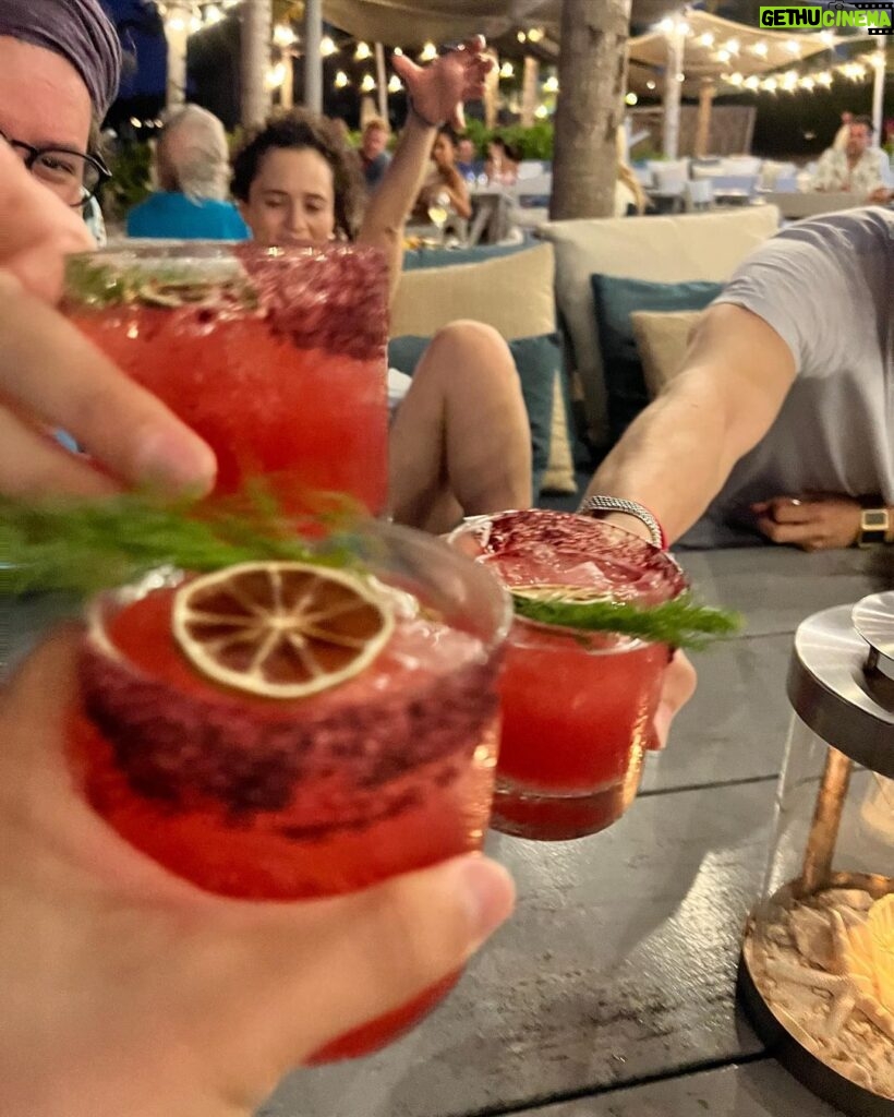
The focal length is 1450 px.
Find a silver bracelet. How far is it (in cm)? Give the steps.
Position in the image: (625, 508)
Opposite edges: (587, 499), (663, 532)
Size in pixels = sqrt((663 - 587)**2 + (532 - 499)**2) = 83 px
True size ~ 6.9 cm
Depth = focal length * true size / size in pixels = 1450 * 6.9 / 83 = 120.5 cm
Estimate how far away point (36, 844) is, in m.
0.760
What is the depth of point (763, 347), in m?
1.517
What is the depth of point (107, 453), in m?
0.816
